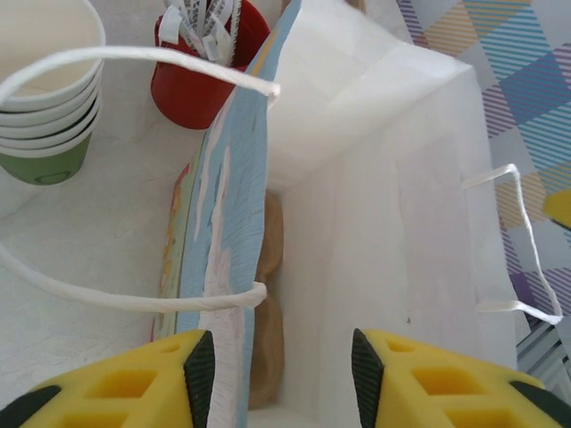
Query: Tell me how far into the scene pixel [97, 275] sits, measured from the camera.
[A] 56.5 cm
[B] 31.9 cm
Result: [B] 31.9 cm
Query: Is it the case that pixel [475, 308] lies farther from the camera than pixel [399, 184]?
[A] Yes
[B] No
Result: [B] No
Query: I want to know how far pixel [318, 308] is from the camera.
[A] 28.5 cm
[B] 15.3 cm
Result: [A] 28.5 cm
Query: Pixel [399, 184] and pixel [416, 319]: distance?
[A] 13.1 cm
[B] 8.4 cm
[C] 5.4 cm
Result: [B] 8.4 cm
Query: Measure the straight-line distance from pixel [350, 359] to pixel [277, 192].
[A] 8.4 cm
[B] 5.5 cm
[C] 12.7 cm
[D] 19.2 cm
Result: [D] 19.2 cm
Query: Is pixel [416, 319] less than 10 cm away from where the picture was taken?
[A] No
[B] Yes
Result: [A] No
Query: Estimate the true distance between pixel [97, 275] and pixel [318, 308].
[A] 20.2 cm
[B] 39.2 cm
Result: [A] 20.2 cm
